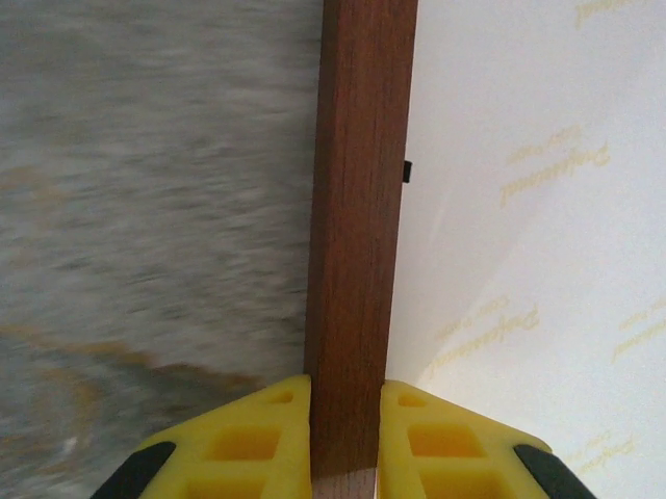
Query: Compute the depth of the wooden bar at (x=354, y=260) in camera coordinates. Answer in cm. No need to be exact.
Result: Roughly 8 centimetres from the viewpoint.
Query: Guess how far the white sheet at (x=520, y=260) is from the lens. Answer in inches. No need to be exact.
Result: About 4 inches from the camera.
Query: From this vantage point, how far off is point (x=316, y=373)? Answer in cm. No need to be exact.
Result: Depth: 8 centimetres.
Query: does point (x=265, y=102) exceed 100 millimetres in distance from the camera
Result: Nope.
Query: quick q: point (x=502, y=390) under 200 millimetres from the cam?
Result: Yep.
